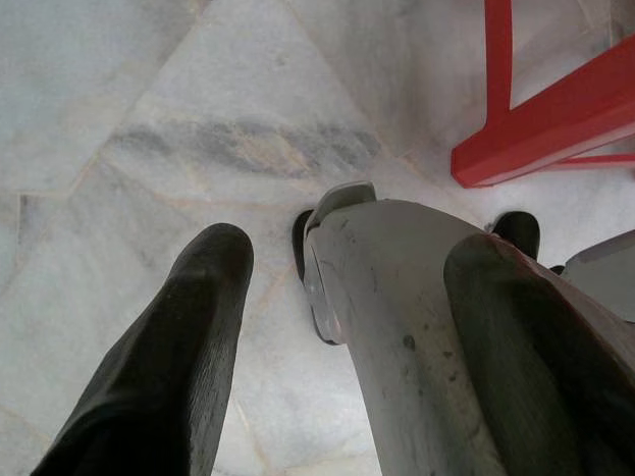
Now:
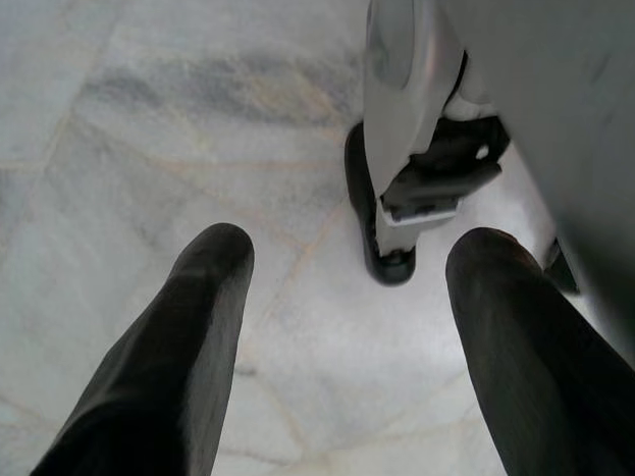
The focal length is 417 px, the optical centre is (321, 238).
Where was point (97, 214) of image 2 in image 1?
[106, 238]
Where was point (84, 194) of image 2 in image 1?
[97, 220]
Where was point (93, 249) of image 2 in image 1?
[98, 267]
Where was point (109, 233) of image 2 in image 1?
[114, 255]
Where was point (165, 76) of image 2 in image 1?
[176, 133]
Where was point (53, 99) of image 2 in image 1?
[85, 144]
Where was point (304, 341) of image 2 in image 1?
[271, 359]
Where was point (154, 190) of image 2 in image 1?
[156, 220]
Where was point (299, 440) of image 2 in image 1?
[261, 455]
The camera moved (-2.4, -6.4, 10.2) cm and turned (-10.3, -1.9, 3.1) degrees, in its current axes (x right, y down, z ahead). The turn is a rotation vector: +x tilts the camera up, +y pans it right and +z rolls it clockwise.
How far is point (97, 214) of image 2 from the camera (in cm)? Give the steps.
In image 1: (106, 238)
Lens distortion: small
Corrected for the turn = (106, 238) rotated by (10.3, 1.9, -3.1) degrees = (119, 174)
Disparity in y = 174 − 214 = -40 px
Pixels from centre = 174 − 238 = -64 px
Depth = (focal length × move down − pixels from centre × move ahead) ÷ disparity = (417 × (-6.4) − (-64) × 10.2) ÷ (-40) = (-2668.8 − (-652.8)) ÷ (-40) = -2016 ÷ (-40) = 50.4 cm
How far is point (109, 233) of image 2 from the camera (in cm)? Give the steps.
In image 1: (114, 255)
Lens distortion: small
Corrected for the turn = (114, 255) rotated by (10.3, 1.9, -3.1) degrees = (129, 191)
Disparity in y = 191 − 233 = -42 px
Pixels from centre = 191 − 238 = -47 px
Depth = (focal length × move down − pixels from centre × move ahead) ÷ disparity = (417 × (-6.4) − (-47) × 10.2) ÷ (-42) = (-2668.8 − (-479.4)) ÷ (-42) = -2189.4 ÷ (-42) = 52.1 cm
